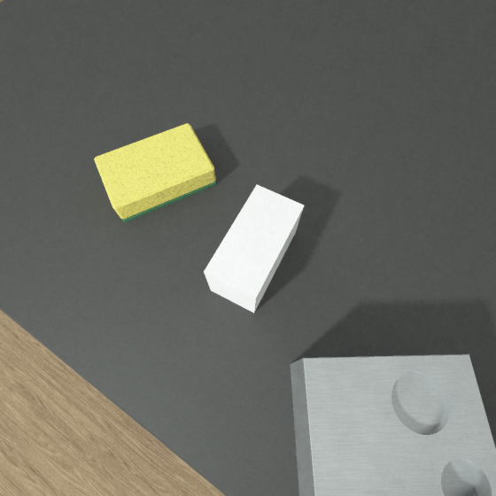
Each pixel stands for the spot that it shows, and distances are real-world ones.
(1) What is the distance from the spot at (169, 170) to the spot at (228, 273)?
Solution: 131 mm
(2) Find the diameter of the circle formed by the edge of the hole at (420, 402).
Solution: 35 mm
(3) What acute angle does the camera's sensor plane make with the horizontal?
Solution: 23 deg
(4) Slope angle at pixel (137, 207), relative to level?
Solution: 89 deg
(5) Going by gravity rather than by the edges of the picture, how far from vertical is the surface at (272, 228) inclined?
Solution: 90 deg
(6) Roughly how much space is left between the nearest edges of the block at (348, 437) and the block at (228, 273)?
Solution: 52 mm
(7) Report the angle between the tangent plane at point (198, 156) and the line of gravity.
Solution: 90 deg
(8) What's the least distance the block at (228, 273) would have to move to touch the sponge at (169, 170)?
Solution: 54 mm
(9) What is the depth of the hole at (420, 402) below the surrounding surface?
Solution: 6 mm
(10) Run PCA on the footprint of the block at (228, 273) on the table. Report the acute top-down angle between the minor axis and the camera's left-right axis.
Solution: 27 deg
